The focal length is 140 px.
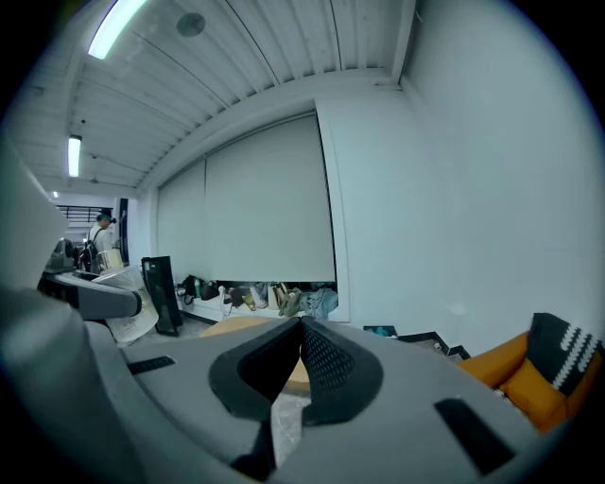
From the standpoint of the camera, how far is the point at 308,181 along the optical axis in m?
1.451

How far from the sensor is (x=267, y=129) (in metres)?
1.563

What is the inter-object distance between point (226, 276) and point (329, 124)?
2171 millimetres

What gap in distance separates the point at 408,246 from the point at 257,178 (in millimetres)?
1738

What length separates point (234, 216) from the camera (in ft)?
5.526

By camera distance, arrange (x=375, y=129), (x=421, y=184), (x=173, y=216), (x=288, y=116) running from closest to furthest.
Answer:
(x=421, y=184)
(x=375, y=129)
(x=288, y=116)
(x=173, y=216)

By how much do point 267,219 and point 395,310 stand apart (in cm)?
157.1

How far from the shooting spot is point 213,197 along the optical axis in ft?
5.879

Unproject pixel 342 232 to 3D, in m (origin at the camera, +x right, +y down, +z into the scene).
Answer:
(0.335, -0.095, 1.173)

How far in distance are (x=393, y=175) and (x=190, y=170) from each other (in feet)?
9.814

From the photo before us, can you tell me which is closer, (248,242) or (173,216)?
(248,242)

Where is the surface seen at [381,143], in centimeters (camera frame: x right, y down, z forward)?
(73.3, -93.5, 107.3)

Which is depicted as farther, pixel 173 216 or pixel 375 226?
pixel 173 216

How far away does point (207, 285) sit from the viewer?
1.759 metres

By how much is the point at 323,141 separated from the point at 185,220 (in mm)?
2365

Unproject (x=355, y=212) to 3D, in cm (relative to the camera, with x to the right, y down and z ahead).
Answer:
(44.8, -26.3, 115.0)

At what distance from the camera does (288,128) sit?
1496mm

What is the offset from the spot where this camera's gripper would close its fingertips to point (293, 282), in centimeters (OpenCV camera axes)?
(-9.4, 37.0, 141.3)

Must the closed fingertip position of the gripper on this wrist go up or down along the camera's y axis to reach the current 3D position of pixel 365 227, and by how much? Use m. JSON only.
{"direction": "up", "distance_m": 0.186}

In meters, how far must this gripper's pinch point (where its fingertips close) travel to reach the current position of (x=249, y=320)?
1.180

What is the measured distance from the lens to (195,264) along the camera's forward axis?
193.0 cm

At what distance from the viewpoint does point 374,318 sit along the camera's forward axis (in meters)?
1.103

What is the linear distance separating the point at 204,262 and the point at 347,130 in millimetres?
2441

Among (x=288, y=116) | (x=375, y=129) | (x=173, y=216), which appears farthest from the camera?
(x=173, y=216)

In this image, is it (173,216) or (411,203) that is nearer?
(411,203)

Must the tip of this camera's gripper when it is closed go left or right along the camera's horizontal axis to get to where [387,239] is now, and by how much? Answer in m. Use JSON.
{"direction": "right", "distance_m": 0.705}

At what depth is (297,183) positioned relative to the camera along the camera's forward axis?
1480 millimetres
